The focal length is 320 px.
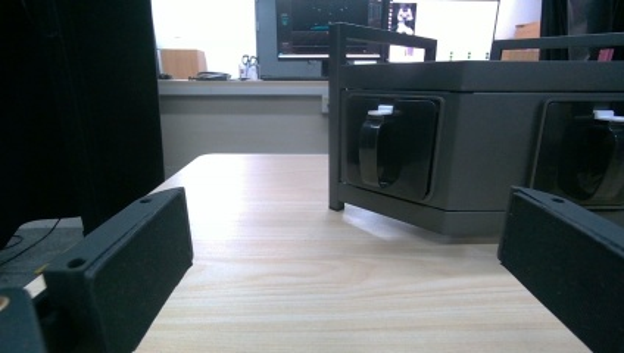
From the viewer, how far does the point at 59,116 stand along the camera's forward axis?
123.0 centimetres

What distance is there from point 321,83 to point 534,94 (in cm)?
142.5

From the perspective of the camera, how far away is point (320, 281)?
8.99 inches

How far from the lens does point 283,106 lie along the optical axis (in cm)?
161.9

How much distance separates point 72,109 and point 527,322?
1486 millimetres

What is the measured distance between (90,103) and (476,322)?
1475mm

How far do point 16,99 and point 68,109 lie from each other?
14.4 centimetres

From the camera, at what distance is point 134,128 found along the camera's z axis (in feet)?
4.34

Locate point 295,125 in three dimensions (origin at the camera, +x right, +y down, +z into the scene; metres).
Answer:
(-0.087, -0.266, 1.653)

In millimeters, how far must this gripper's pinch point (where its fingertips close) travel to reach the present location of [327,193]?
306

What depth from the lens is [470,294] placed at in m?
0.21

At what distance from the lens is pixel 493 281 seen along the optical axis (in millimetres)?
230

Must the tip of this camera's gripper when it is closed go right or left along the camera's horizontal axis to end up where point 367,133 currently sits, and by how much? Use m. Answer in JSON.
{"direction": "right", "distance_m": 0.034}

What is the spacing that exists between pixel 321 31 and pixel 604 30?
4.151 ft

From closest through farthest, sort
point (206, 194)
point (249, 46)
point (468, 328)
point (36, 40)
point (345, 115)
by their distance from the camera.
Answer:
point (468, 328) < point (345, 115) < point (206, 194) < point (36, 40) < point (249, 46)

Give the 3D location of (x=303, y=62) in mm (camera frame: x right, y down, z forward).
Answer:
(-49, -697, 1940)

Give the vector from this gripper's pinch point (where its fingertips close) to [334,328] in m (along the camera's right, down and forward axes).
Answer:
(0.004, 0.080, 0.071)

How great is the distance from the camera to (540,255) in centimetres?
8.1

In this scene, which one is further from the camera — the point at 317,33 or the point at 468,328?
the point at 317,33

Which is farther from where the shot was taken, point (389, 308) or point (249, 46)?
point (249, 46)

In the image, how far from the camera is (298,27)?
183.5cm

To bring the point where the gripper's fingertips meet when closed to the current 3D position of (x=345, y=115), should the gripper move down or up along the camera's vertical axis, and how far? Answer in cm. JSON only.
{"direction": "up", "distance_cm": 6.6}

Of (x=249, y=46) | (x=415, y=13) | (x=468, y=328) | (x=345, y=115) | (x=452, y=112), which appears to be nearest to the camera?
(x=468, y=328)

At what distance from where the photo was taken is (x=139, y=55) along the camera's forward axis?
1254 millimetres

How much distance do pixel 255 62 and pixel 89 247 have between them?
1.95 metres

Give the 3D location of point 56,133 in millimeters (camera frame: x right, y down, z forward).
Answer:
(-999, -173, 1241)

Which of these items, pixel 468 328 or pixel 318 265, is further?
pixel 318 265
